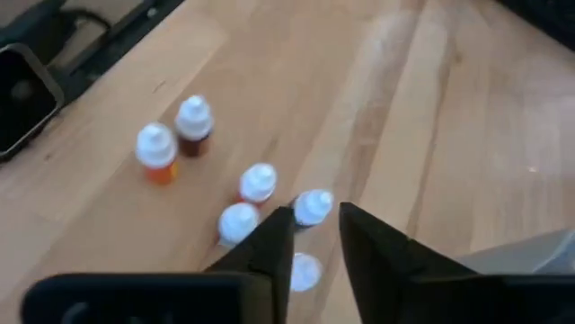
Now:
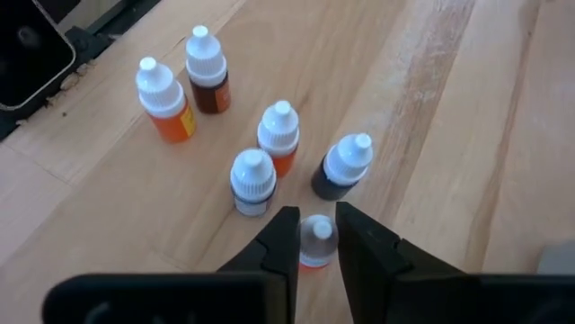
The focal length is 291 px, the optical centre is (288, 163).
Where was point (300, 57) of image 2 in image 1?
[268, 105]
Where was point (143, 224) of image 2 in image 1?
[134, 261]
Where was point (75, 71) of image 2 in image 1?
[57, 115]
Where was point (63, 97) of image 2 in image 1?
[45, 139]
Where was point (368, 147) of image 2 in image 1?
[328, 200]
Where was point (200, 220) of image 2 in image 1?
[186, 254]
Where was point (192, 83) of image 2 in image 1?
[180, 135]
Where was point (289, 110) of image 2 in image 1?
[270, 173]
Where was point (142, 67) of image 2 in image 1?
[147, 133]
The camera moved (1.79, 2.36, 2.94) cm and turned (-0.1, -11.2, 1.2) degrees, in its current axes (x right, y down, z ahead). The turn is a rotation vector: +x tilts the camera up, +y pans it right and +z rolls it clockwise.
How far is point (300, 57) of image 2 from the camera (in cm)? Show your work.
Same point in image 1: (268, 105)
Lens distortion: small
With the camera's turn undone = (268, 105) rotated by (0.1, 11.2, -1.2) degrees = (324, 104)
Shift in y = 104 - 57 = 47 px
Pixels from centre = 104 - 163 = -59 px
Depth = (focal length * move down - pixels from centre * move ahead) / shift = (291 * 2.36 - (-59) * 2.94) / 47 = (686.76 - (-173.46)) / 47 = 860.22 / 47 = 18.3 cm
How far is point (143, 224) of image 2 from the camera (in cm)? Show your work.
Same point in image 1: (134, 261)
Lens distortion: small
With the camera's turn undone = (134, 261) rotated by (0.1, 11.2, -1.2) degrees = (203, 255)
Shift in x = 203 - 143 = 60 px
Pixels from centre = 203 - 288 = -85 px
Depth = (focal length * move right - pixels from centre * move ahead) / shift = (291 * 1.79 - (-85) * 2.94) / 60 = (520.89 - (-249.9)) / 60 = 770.79 / 60 = 12.8 cm
